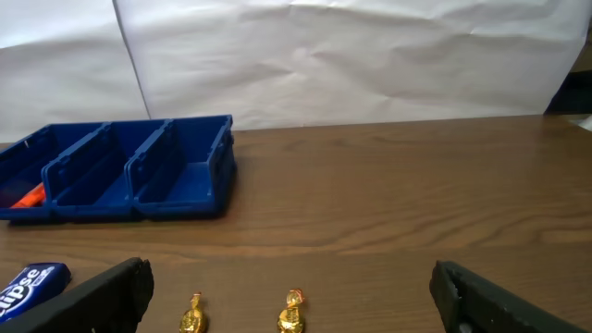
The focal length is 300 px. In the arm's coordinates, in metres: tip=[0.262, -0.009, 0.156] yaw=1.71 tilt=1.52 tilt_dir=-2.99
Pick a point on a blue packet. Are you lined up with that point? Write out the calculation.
Blue packet: at (38, 285)
Going straight down, the gripper lands: below the image
Offset right in the image ≈ -0.248 m
Offset up in the image ≈ 0.108 m
Image right, in the arm's axes = (cos(yaw), sin(yaw)) = (cos(1.71), sin(1.71)) = (-0.139, 0.990)
Image up, in the arm's axes = (-sin(yaw), cos(yaw)) = (-0.990, -0.139)
Move = offset right * image right + offset up * image up = -0.248 * (-0.139, 0.990) + 0.108 * (-0.990, -0.139) = (-0.072, -0.261) m
New position = tip + move = (0.262, -0.009) + (-0.072, -0.261) = (0.190, -0.270) m
Distance to move = sqrt((-0.072)^2 + (-0.261)^2) = 0.271 m
Lined up (within 0.02 m)? 0.271 >= 0.02, so no
